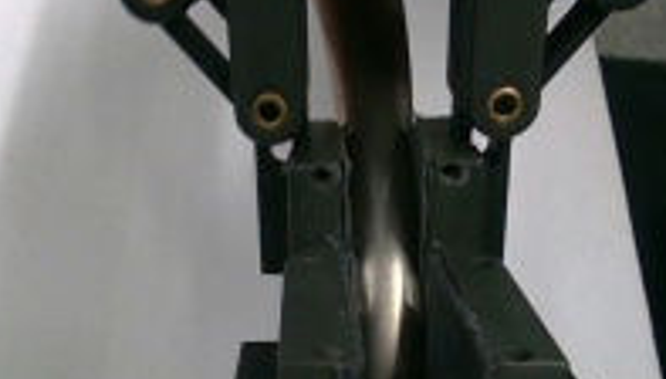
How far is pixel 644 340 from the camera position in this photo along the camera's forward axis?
0.167 m

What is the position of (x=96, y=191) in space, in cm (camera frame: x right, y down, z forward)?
(-6.0, 0.1, 18.5)

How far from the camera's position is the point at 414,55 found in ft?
0.689

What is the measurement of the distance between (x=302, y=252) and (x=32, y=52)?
14.3 centimetres

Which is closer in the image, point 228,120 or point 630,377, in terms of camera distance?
point 630,377

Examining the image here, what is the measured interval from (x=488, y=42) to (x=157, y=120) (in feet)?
0.365

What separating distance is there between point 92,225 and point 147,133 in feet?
0.097

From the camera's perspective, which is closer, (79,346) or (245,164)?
(79,346)

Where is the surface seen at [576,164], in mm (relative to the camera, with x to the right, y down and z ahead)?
(63, -6, 192)

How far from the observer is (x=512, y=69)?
0.112m

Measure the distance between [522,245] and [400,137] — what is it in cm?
7.5

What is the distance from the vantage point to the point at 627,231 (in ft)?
0.596

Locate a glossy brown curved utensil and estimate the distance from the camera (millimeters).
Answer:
(363, 5), 131 millimeters

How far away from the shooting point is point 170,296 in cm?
17.0

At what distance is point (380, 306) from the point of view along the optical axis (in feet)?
0.326

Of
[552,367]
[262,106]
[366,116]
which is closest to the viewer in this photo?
[552,367]

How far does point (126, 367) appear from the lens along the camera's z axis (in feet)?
0.528

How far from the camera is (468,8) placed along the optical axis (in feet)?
0.369
